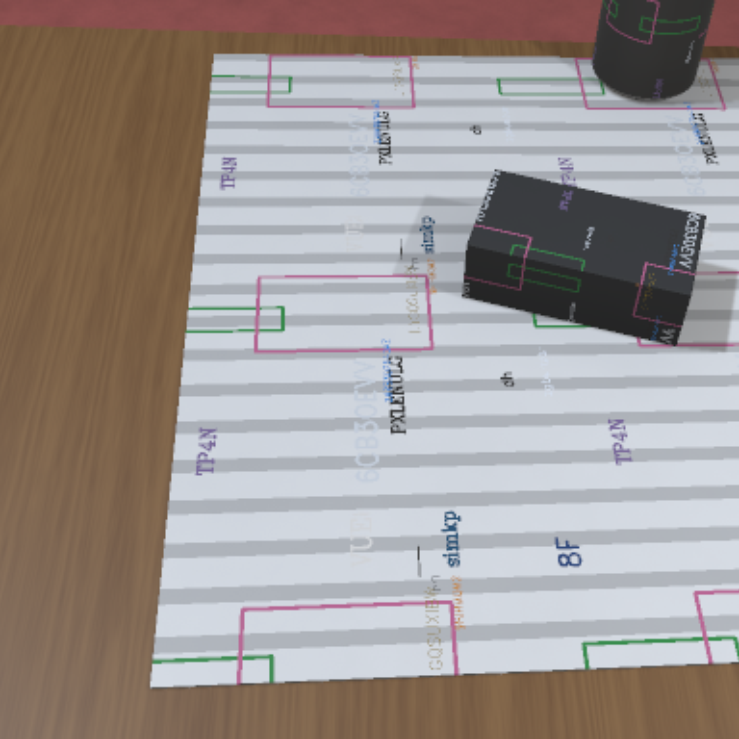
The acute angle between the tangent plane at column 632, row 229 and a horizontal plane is 0°.
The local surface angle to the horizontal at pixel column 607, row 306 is 90°.
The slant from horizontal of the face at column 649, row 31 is 90°.
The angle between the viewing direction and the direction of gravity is 40°.
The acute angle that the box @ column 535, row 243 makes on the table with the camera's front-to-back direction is 73°.
